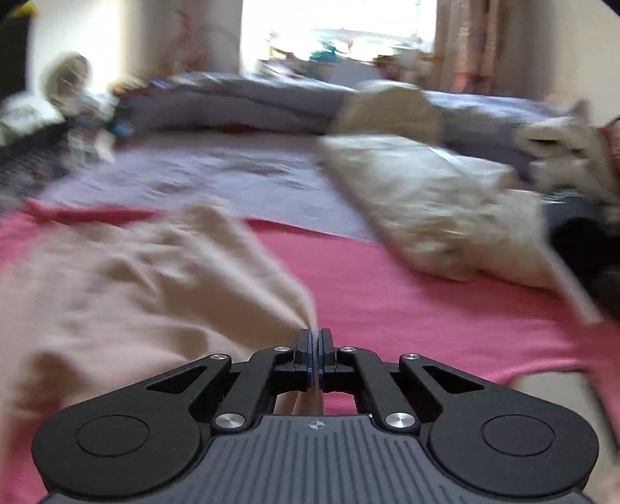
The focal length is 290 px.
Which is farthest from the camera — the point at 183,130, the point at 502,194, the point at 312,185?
the point at 183,130

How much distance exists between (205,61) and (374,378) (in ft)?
8.21

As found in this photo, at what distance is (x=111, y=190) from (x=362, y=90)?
61.9 cm

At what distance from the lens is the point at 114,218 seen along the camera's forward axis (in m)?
0.29

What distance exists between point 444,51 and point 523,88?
2.097 ft

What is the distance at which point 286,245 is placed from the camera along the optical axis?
28.5 cm

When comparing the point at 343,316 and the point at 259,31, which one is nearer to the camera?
the point at 343,316

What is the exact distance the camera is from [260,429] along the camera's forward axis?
0.05 metres

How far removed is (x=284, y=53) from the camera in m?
2.12

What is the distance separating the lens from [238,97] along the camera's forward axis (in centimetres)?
69.5

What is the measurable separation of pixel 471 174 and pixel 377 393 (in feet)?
1.27

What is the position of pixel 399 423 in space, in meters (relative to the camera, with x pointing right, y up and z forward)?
(0.018, -0.034, 0.055)

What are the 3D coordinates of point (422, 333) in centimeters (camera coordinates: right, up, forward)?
(7.9, -4.9, 20.3)

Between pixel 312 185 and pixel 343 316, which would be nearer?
pixel 343 316

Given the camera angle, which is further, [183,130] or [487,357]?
[183,130]

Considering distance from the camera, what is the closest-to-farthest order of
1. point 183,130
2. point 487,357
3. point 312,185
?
point 487,357 → point 312,185 → point 183,130

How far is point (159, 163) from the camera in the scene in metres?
0.49

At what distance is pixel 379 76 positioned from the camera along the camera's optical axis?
4.152 feet

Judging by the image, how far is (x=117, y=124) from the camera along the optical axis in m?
1.23

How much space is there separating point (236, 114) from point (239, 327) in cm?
74.1

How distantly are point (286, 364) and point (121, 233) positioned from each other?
276 millimetres

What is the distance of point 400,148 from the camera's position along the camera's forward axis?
414mm

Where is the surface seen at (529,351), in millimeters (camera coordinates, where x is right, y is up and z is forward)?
(180, -70, 188)
